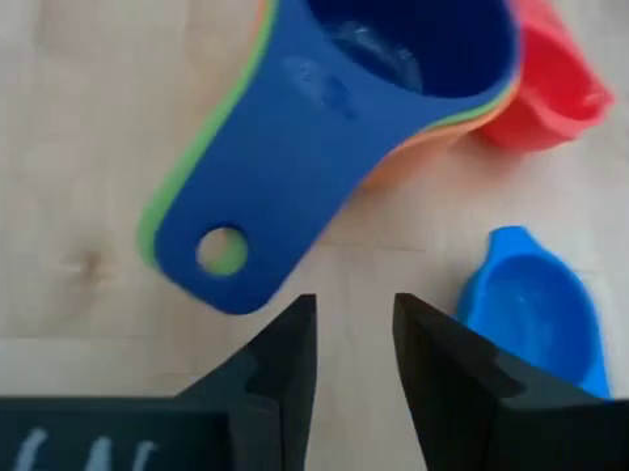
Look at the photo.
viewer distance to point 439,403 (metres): 0.076
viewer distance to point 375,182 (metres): 0.160
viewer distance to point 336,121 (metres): 0.092
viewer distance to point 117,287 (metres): 0.121
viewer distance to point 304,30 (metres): 0.097
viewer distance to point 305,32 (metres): 0.097
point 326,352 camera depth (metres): 0.133
